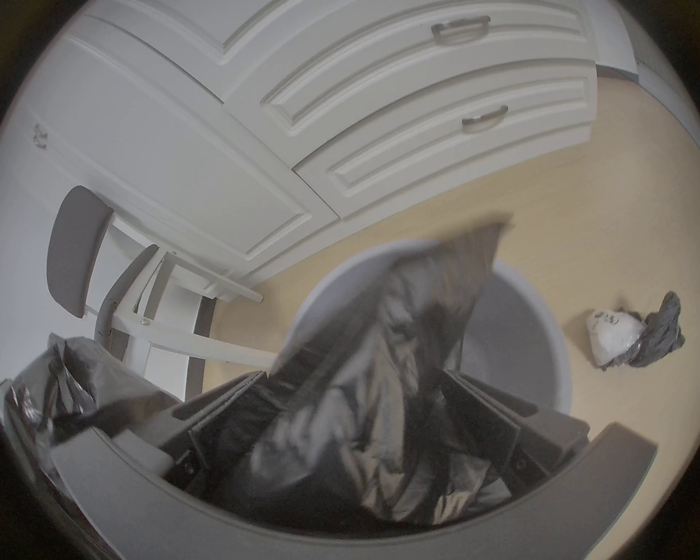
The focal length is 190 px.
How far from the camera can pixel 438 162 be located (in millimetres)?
353

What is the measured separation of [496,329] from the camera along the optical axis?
141 millimetres

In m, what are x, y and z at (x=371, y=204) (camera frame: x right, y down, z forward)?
(0.055, -0.193, 0.461)

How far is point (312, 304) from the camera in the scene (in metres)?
0.19

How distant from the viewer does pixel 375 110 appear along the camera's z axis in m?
0.26

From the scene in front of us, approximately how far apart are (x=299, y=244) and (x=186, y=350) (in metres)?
0.42

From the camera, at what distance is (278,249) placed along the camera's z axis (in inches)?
22.52

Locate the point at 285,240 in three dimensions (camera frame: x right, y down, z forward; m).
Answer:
(-0.190, -0.120, 0.536)

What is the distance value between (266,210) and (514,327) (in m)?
0.51

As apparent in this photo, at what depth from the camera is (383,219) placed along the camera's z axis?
0.51m

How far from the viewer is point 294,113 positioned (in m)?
0.25

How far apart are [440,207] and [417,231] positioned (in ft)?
0.29

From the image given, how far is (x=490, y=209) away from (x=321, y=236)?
1.474ft

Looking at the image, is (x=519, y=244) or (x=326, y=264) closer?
(x=519, y=244)

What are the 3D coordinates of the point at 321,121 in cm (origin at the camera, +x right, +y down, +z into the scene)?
(-5.0, -27.7, 26.8)

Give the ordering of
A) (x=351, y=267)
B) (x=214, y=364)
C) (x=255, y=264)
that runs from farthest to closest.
(x=214, y=364) → (x=255, y=264) → (x=351, y=267)

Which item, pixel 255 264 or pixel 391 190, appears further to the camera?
pixel 255 264

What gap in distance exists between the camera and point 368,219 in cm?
50.8

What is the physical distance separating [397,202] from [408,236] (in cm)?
9.5

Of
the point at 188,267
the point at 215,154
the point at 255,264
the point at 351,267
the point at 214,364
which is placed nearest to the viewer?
the point at 351,267

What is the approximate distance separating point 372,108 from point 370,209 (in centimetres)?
24.9

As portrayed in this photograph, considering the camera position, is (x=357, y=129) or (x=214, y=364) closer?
(x=357, y=129)

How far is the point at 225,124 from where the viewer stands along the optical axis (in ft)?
0.80
